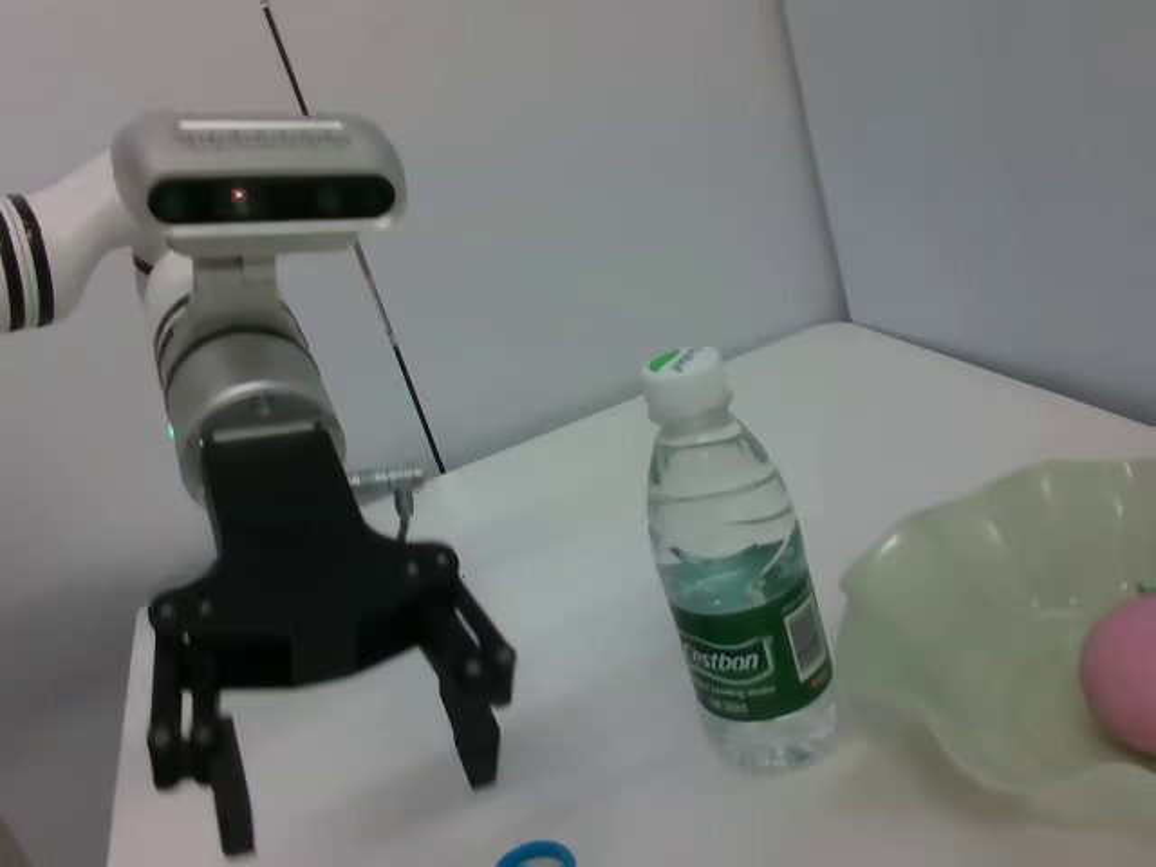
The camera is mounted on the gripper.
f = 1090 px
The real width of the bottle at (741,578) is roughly 5.8 centimetres.
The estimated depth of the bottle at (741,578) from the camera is 42.0 centimetres.
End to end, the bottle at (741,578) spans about 18.0 centimetres.
